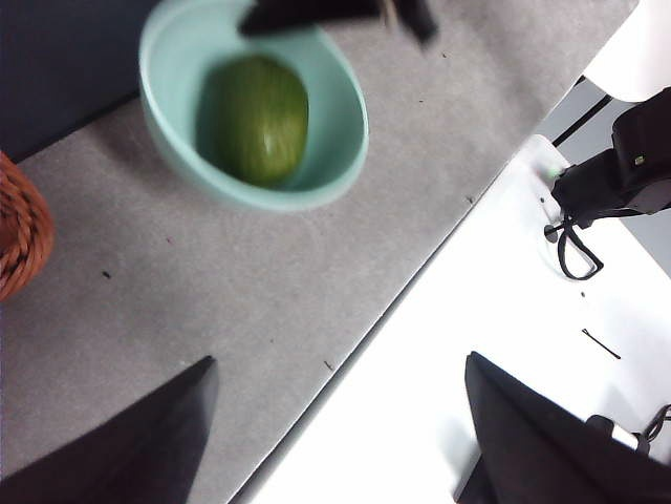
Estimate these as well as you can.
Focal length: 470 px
Q1. Give me the in-plane correction for aiming the gripper at the basket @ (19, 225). I need it in millimeters.
A1. left: 158 mm, up: 2 mm

Q2. find the forward offset of the basket from the fingertips along the gripper's axis
I need it in millimeters.
A2. 117 mm

Q3. alignment move for the dark green avocado? I need it in millimeters.
A3. left: 50 mm, up: 46 mm

Q4. How much reach is still needed along the approach axis to get level with the dark green avocado? I need it in millimeters.
A4. 176 mm

